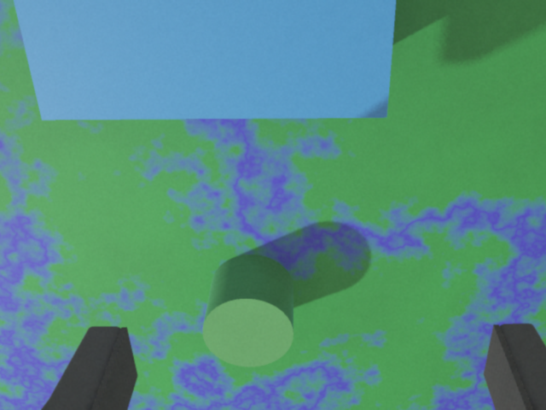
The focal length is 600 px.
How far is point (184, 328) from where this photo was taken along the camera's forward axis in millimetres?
243

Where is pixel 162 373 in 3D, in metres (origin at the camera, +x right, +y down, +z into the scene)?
(-0.047, 0.071, 0.256)

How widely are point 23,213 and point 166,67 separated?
106 millimetres

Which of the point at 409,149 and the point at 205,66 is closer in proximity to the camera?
the point at 205,66

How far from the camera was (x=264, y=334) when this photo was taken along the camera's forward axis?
20.9 cm

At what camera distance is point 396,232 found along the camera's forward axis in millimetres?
216

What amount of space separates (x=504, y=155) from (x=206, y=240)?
10.8cm

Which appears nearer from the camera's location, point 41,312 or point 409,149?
point 409,149

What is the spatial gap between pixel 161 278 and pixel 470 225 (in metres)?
0.116

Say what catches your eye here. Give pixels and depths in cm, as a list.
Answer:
- block [208, 58]: 13.9 cm
- cylinder [250, 311]: 20.4 cm

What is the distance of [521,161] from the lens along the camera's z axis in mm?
200

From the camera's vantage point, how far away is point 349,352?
0.247m

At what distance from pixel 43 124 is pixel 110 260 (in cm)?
5.6

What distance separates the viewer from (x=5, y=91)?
19.4 cm

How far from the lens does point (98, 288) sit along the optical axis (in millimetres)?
233

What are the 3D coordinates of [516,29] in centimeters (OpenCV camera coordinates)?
(7.2, -5.2, 17.8)

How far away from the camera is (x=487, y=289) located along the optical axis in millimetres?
228
